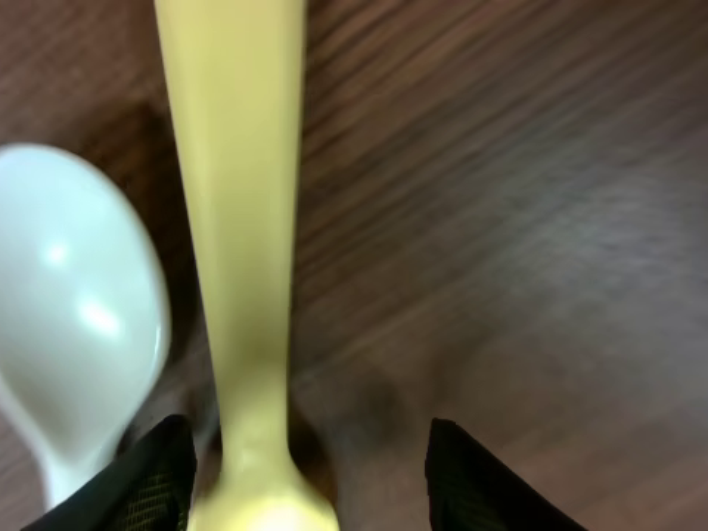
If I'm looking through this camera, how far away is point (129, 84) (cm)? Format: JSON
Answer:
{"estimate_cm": 7.5}
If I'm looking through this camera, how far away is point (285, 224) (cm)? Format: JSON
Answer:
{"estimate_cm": 7.8}
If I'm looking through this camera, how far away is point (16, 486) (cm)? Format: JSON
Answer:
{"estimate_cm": 9.6}
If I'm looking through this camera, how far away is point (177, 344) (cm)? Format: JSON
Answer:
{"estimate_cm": 9.2}
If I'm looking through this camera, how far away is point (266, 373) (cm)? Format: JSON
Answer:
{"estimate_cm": 8.7}
